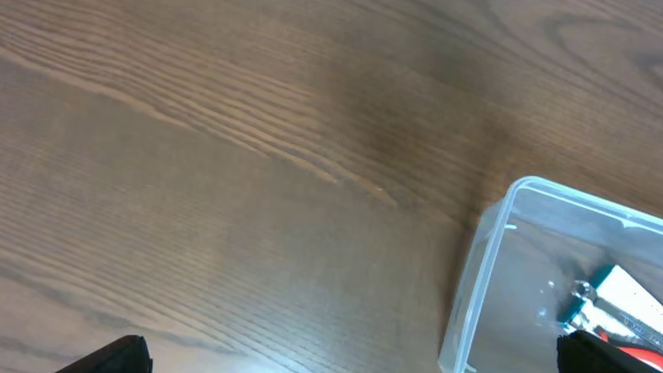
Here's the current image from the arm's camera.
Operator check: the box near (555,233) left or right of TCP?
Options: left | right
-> right
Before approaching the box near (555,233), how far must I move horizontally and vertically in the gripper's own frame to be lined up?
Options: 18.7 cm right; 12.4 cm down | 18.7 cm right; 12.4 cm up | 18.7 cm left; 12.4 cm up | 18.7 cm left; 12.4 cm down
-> 18.7 cm right; 12.4 cm down
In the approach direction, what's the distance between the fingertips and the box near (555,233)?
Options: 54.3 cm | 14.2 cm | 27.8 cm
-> 27.8 cm
